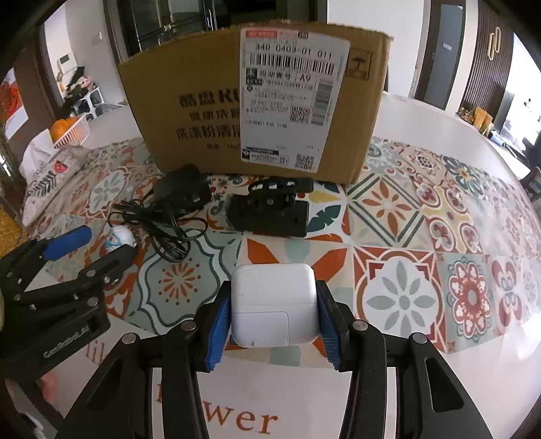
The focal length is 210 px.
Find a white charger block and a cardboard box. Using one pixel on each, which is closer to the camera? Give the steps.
White charger block: pixel (273, 298), depth ≈ 9.8 cm
Cardboard box: pixel (181, 86), depth ≈ 13.1 cm
Comparison: 9.8 < 13.1
Answer: white charger block
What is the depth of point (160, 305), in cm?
14.5
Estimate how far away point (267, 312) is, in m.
0.10
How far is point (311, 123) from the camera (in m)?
0.15
